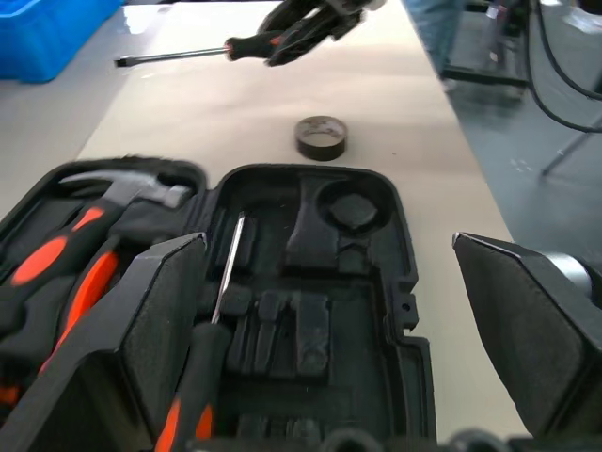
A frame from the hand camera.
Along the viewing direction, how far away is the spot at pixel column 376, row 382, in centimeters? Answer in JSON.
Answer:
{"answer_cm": 20.7}
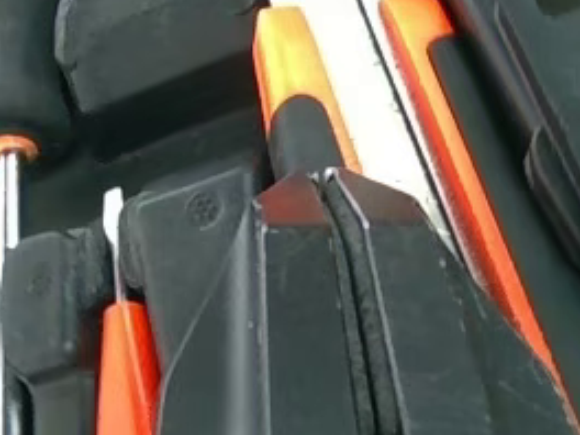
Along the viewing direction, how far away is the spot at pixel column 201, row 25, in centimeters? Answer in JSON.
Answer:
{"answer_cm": 13.4}
